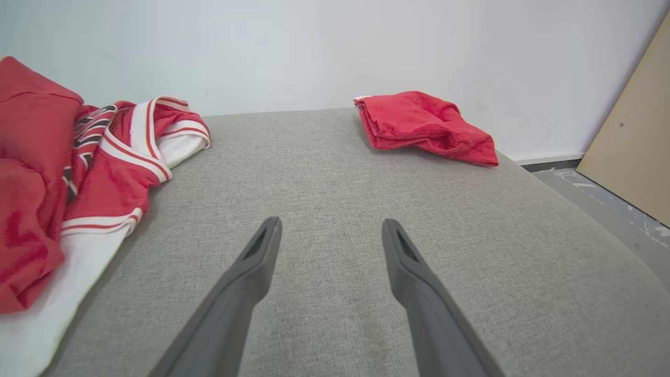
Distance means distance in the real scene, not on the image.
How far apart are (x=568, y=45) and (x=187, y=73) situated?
99.8 centimetres

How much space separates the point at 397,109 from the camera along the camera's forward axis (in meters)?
0.316

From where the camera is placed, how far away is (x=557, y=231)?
0.227 m

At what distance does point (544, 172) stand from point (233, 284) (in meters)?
1.235

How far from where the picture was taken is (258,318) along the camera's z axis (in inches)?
6.18

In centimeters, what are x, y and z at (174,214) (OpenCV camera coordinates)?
(-13.3, 2.3, 21.3)

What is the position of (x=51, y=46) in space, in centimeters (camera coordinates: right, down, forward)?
(-54.7, -27.5, 45.9)

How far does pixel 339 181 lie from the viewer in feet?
0.846

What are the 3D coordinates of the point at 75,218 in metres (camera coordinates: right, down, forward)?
(-0.199, 0.024, 0.190)

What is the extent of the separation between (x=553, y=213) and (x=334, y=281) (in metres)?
0.232

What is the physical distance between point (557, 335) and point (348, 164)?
217 millimetres

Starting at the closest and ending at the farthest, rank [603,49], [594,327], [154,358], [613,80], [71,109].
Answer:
[154,358] < [594,327] < [71,109] < [603,49] < [613,80]

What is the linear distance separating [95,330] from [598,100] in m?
1.301

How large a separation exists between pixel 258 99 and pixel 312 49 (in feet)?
0.553

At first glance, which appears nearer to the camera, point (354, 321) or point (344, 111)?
point (354, 321)

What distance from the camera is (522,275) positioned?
18.9cm

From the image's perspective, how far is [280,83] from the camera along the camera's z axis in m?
0.595

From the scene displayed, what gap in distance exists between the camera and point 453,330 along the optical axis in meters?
0.062

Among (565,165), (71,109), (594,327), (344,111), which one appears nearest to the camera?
(594,327)

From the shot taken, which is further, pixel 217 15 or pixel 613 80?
pixel 613 80

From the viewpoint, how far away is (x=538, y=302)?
173 mm

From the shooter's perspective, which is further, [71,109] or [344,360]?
[71,109]

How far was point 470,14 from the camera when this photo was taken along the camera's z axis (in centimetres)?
59.2
